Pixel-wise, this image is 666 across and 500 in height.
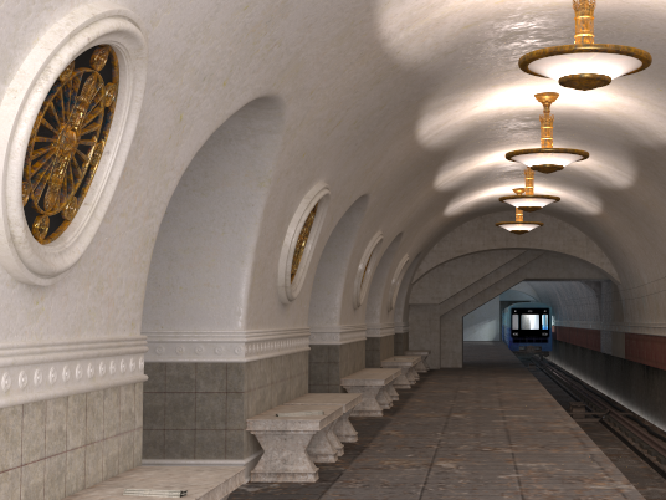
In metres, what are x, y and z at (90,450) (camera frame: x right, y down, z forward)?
(-1.18, 0.99, 5.58)

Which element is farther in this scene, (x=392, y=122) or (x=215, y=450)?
(x=392, y=122)

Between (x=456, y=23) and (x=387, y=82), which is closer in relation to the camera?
(x=456, y=23)

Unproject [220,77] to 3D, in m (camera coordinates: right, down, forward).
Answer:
(-0.64, -0.99, 6.43)

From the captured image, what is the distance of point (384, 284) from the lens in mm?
20920

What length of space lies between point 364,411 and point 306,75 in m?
7.94

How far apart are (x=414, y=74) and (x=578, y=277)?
66.2 ft

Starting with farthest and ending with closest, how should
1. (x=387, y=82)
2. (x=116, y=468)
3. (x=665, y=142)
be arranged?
1. (x=665, y=142)
2. (x=387, y=82)
3. (x=116, y=468)

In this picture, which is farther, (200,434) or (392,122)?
(392,122)

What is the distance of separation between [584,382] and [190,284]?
31716 mm

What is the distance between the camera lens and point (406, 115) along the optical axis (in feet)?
38.2

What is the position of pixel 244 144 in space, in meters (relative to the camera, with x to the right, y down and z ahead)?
(-0.67, -0.80, 8.52)

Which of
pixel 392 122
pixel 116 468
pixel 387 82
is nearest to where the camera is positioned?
pixel 116 468

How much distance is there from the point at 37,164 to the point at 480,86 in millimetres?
8015

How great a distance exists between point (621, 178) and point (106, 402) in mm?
13334

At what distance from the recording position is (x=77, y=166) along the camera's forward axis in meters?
5.02

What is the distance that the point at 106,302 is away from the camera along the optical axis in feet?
19.0

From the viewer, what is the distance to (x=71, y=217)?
511 centimetres

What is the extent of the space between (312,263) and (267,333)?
2197 millimetres

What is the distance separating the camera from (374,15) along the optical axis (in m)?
7.89

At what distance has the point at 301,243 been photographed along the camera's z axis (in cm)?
1075

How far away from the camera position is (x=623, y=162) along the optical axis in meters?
16.4

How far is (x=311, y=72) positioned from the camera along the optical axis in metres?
7.94
